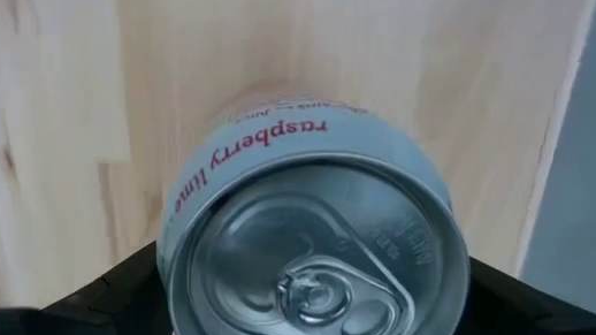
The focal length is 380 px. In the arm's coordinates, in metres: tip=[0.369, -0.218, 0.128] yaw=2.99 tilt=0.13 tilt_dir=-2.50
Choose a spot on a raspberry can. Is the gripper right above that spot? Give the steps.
Raspberry can: pixel (311, 266)
Where the gripper would land: (300, 251)
Error right in the picture ≈ -0.004 m
Error up in the picture ≈ 0.012 m (measured in the arm's xy plane; from this camera angle, the point appears below the landing spot)
Picture right, in the arm's axes = (cos(yaw), sin(yaw)) = (cos(2.99), sin(2.99)) = (-0.989, 0.151)
Picture up, in the arm's axes = (-sin(yaw), cos(yaw)) = (-0.151, -0.989)
Move = error right * picture right + error up * picture up = -0.004 * (-0.989, 0.151) + 0.012 * (-0.151, -0.989) = (0.002, -0.012) m
New position = tip + move = (0.369, -0.218) + (0.002, -0.012) = (0.371, -0.230) m
Length of the move = sqrt(0.002^2 + (-0.012)^2) = 0.012 m
Lined up (within 0.02 m)? 0.012 < 0.02, so yes
